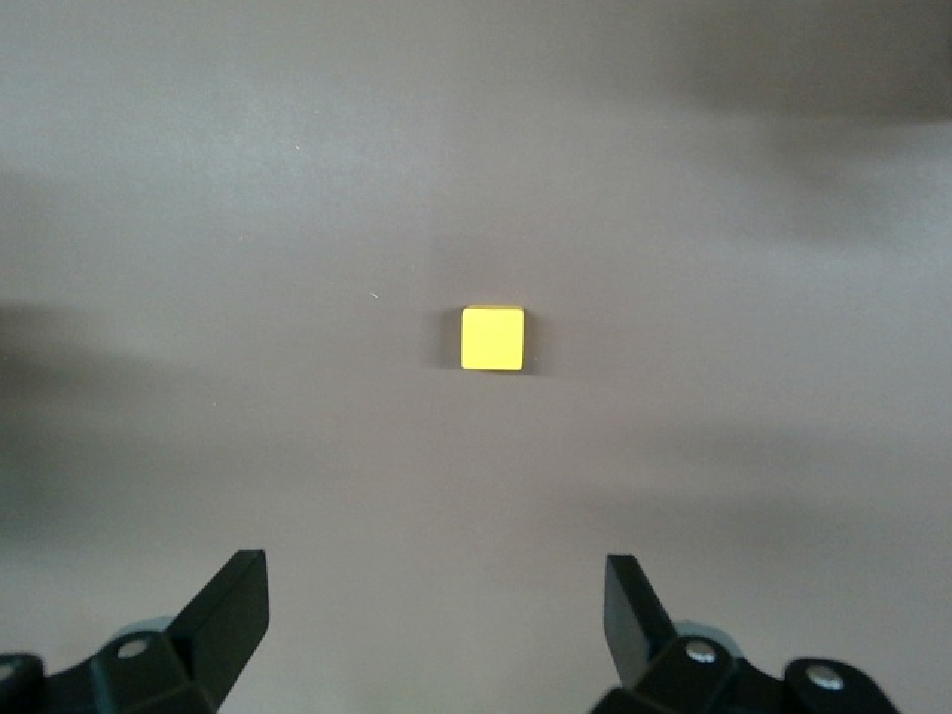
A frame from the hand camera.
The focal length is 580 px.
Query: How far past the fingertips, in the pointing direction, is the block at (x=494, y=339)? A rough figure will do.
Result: 310 mm.
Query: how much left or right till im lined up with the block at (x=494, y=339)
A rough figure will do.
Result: Right 26 mm.
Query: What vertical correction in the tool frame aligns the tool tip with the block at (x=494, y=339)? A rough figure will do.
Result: Up 40 mm.
